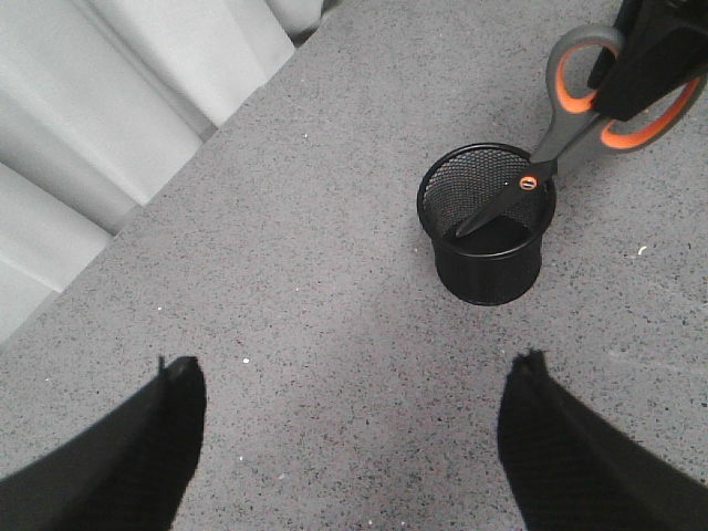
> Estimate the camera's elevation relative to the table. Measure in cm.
It's 41.2 centimeters up.
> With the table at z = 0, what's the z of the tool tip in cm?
The tips are 29.7 centimeters up.
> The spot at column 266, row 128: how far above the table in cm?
It's 0.0 centimeters up.
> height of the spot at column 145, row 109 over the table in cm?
It's 7.8 centimeters up.
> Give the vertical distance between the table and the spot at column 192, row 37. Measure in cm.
It's 9.9 centimeters up.
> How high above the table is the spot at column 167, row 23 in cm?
Its height is 12.3 centimeters.
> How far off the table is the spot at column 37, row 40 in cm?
Its height is 18.8 centimeters.
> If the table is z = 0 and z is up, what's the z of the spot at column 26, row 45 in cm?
Its height is 19.1 centimeters.
